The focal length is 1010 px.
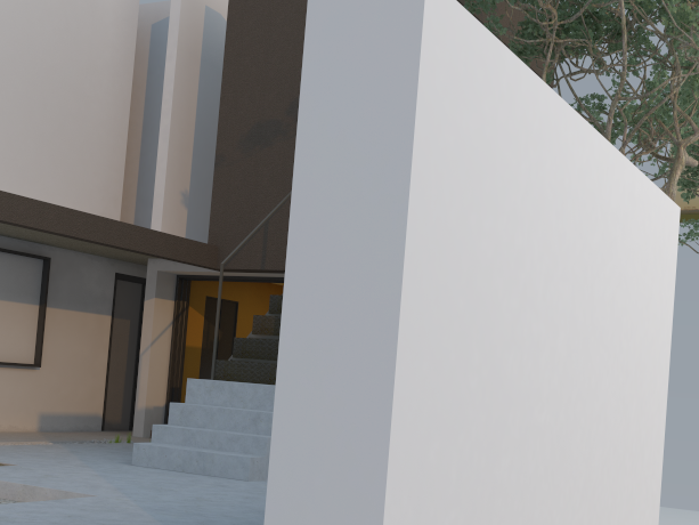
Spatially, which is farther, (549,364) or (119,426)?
(119,426)

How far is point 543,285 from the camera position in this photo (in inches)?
185

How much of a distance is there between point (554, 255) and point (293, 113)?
6.99 meters

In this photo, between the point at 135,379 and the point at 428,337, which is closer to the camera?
the point at 428,337

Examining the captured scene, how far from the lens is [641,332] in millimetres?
6314

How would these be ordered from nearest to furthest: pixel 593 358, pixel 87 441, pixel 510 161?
pixel 510 161, pixel 593 358, pixel 87 441

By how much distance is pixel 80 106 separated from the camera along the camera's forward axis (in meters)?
12.6

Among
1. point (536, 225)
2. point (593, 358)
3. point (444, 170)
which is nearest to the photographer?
point (444, 170)

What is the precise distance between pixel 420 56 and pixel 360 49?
0.24 metres

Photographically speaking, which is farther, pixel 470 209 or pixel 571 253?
pixel 571 253

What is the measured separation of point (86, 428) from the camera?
41.4ft

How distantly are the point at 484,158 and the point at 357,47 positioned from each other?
2.35 ft

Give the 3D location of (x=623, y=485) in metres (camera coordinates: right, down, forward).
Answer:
(1.69, 1.37, 6.04)

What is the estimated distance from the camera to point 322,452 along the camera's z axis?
3.52 metres

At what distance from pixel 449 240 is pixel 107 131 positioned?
32.5 feet

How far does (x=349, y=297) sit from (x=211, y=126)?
10204 mm

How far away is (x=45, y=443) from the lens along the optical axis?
10.6 meters

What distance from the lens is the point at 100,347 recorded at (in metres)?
12.8

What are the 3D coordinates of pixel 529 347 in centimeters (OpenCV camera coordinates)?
(82, 39, 455)

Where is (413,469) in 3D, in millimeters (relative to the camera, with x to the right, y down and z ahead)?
(228, 740, 3552)

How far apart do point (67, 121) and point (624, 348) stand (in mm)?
8431

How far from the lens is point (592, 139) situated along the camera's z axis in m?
5.29

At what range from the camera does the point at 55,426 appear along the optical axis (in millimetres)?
12187
